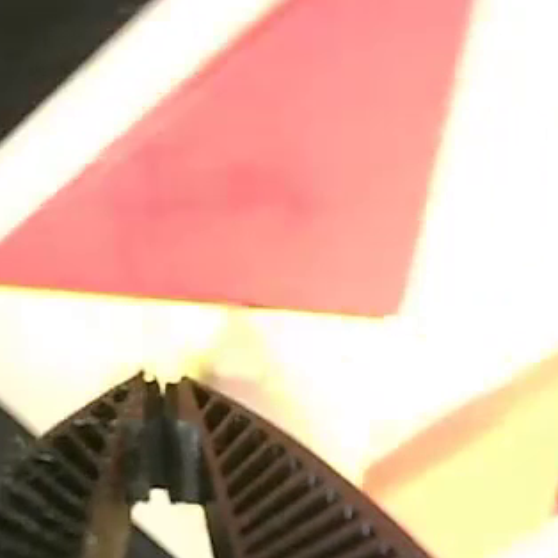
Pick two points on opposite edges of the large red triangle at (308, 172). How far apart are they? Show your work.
Real span ~ 4.6 cm
Endpoints: (213, 59), (404, 286)
Apparent span = sqrt((404 - 213)**2 + (286 - 59)**2) = 297 px
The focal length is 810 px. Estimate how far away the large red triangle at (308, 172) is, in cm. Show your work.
Depth = focal length * real span / apparent span = 810 * 4.6 / 297 = 12.5 cm
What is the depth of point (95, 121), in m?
0.117
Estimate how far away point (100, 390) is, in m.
0.138
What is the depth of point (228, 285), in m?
0.128
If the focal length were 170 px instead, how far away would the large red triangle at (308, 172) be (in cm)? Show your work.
Depth = focal length * real span / apparent span = 170 * 4.6 / 297 = 2.6 cm
